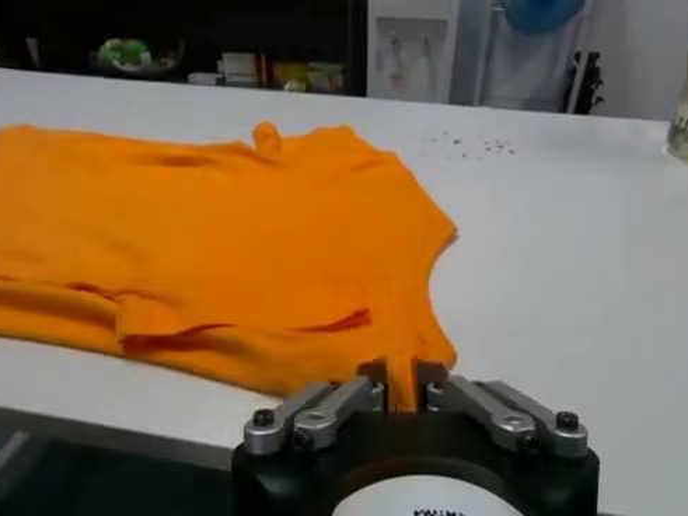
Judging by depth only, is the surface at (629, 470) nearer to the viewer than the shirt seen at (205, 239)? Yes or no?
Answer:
yes
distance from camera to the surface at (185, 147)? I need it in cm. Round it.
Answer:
53 cm
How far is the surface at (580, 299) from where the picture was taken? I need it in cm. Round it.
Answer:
33 cm
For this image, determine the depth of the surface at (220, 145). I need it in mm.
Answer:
528 mm
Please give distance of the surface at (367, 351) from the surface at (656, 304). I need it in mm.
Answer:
222 mm
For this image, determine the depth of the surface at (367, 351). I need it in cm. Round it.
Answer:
28 cm
